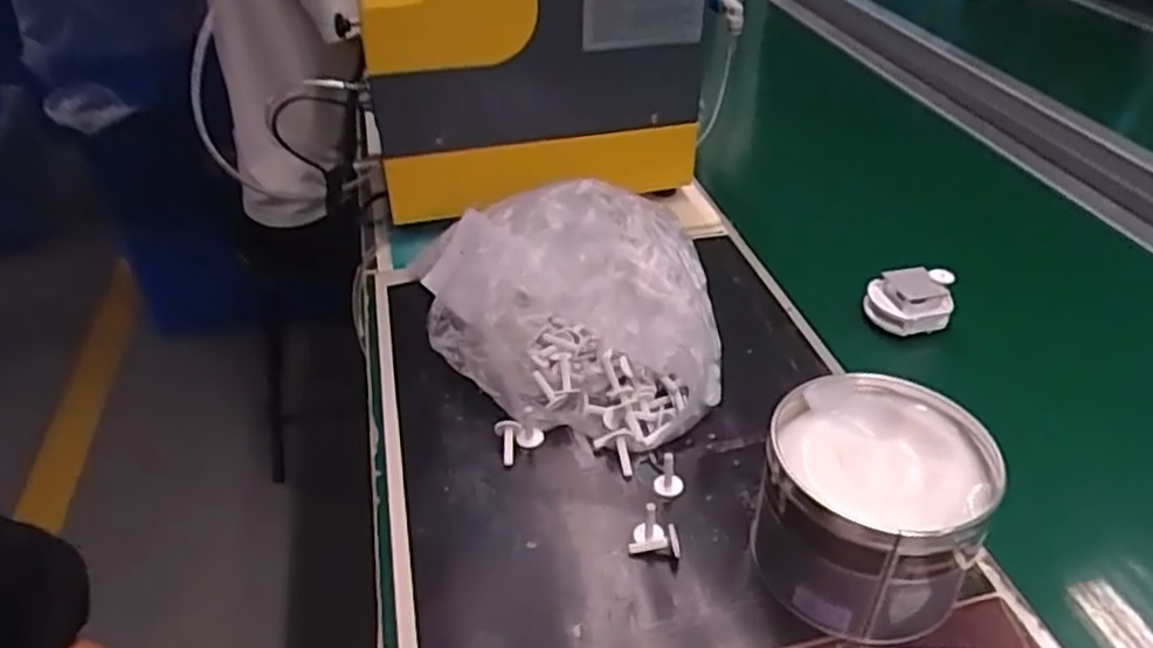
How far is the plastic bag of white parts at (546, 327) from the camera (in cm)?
66.2
